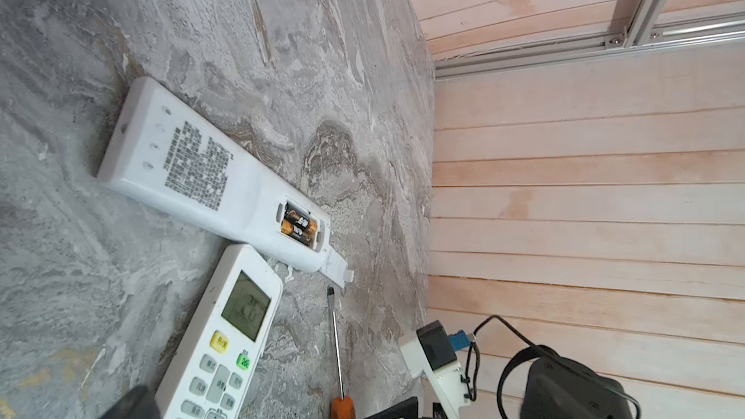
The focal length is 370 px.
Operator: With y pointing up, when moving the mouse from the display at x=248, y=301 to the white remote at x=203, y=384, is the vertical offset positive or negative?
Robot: negative
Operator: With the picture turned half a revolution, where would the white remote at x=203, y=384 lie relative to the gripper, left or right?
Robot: right
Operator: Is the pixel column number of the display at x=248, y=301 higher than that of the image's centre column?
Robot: no
